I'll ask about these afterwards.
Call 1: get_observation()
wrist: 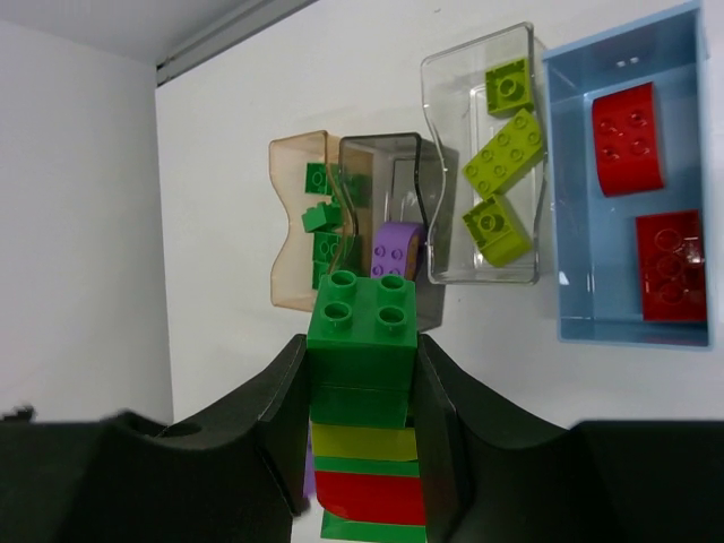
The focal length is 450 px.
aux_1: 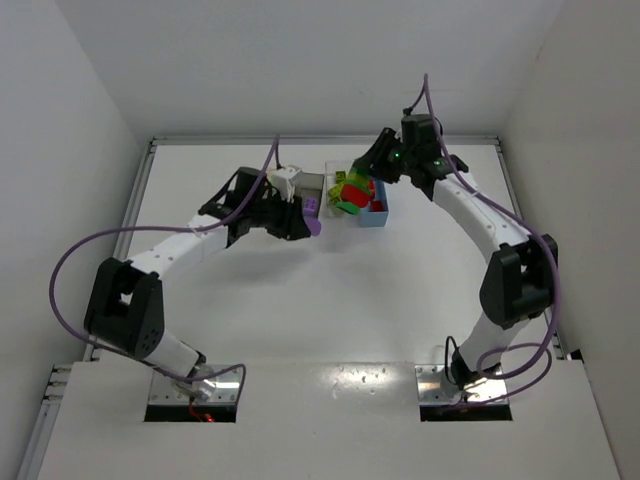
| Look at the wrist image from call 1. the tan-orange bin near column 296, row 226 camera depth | 45.4 centimetres |
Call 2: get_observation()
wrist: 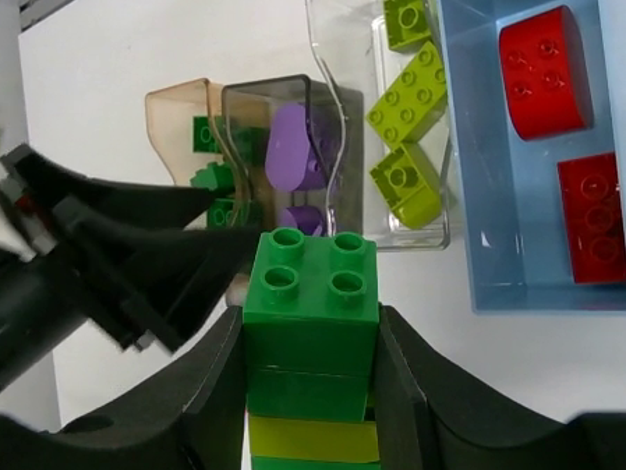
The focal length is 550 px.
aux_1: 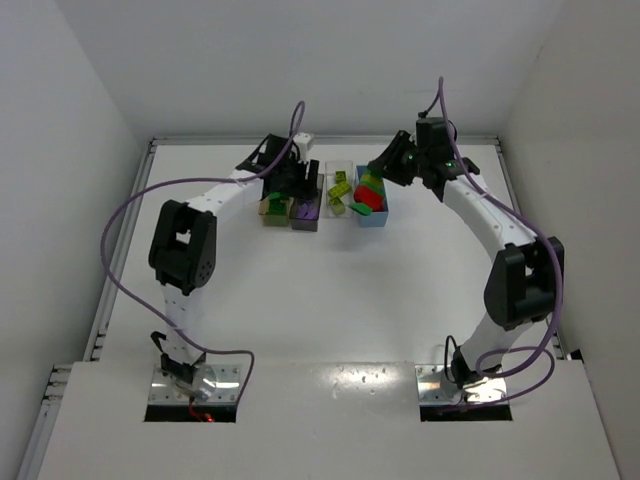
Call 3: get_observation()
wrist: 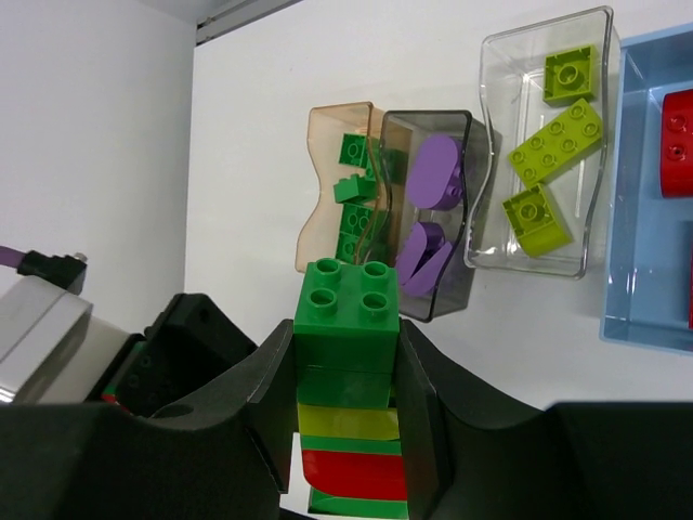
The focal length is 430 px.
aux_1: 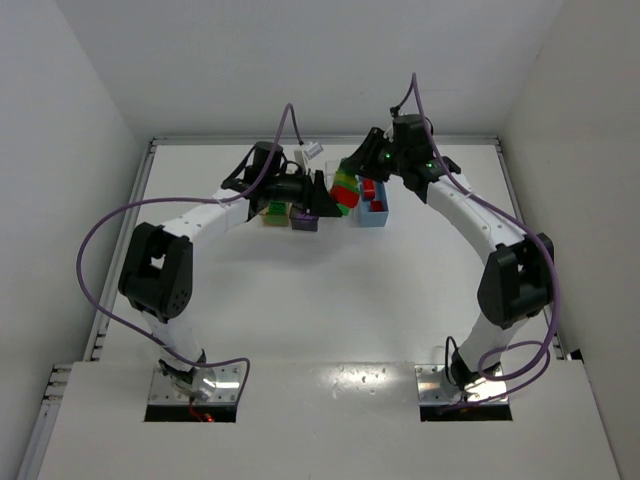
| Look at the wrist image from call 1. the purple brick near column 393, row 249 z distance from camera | 35.3 centimetres |
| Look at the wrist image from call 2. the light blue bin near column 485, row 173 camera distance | 29.0 centimetres |
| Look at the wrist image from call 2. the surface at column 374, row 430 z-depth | 14.7 centimetres |
